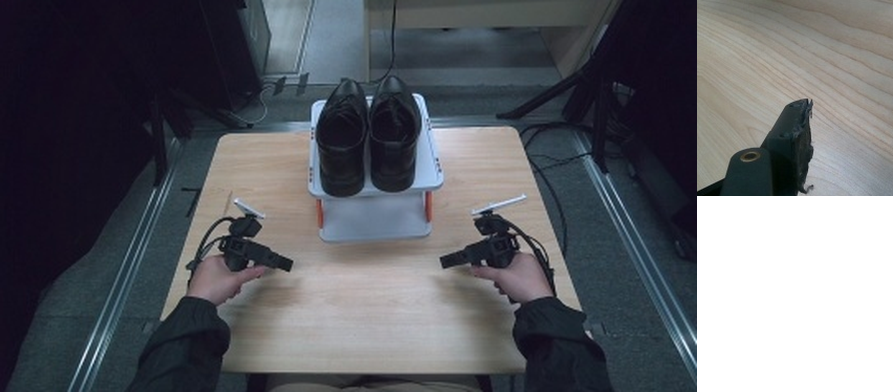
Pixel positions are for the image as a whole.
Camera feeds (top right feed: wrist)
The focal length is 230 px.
1. Camera distance of the point at column 719, row 96, in millimetres? No need to be exact. Number only.
252
2. Camera distance of the point at column 869, row 52, in millimetres? No need to be exact. Number only.
138
3. Camera distance of the point at column 804, row 72, in millimetres? No need to be exact. Number only.
174
4. Camera distance of the point at column 706, row 155, in millimetres? No need to be exact. Number only.
259
5. Camera distance of the point at column 833, row 69, in millimetres? No need to be exact. Number only.
155
6. Camera distance of the point at column 883, row 45, in millimetres? No need to be exact. Number only.
132
